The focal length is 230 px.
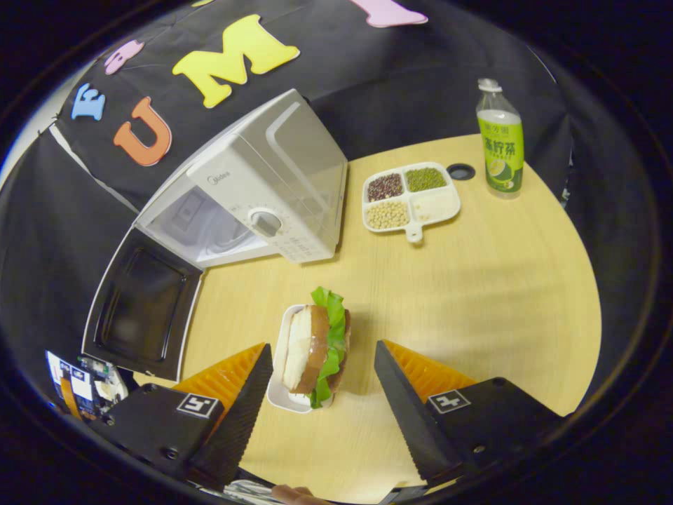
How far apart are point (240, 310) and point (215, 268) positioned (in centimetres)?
19.9

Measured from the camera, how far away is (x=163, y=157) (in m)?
0.563

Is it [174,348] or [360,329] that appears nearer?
[360,329]

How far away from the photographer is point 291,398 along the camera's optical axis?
0.211 metres

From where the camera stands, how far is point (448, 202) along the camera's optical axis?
29.7 centimetres

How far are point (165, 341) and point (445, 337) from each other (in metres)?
0.537

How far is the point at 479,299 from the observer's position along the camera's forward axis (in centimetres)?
21.4

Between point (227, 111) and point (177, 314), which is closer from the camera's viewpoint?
point (177, 314)

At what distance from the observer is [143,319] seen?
332 mm

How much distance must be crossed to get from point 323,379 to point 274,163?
0.253 metres

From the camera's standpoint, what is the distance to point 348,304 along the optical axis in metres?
0.290

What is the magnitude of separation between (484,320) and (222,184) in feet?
1.105

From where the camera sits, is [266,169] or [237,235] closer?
[266,169]

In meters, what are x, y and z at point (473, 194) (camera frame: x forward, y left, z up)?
(0.295, -0.217, 0.102)

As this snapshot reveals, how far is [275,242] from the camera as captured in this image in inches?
12.18

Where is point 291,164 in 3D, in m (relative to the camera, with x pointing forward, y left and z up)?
(0.267, 0.056, 0.130)

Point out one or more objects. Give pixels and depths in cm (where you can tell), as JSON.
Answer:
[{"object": "sandwich", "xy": [317, 347], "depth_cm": 14.8}, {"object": "divided dish", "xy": [410, 200], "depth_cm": 33.1}, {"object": "green-labelled bottle", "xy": [500, 140]}, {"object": "table", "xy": [494, 294], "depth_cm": 20.7}, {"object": "small white tray", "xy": [282, 382]}, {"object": "microwave oven", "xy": [266, 189], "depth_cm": 22.7}]

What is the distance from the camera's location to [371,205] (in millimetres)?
365
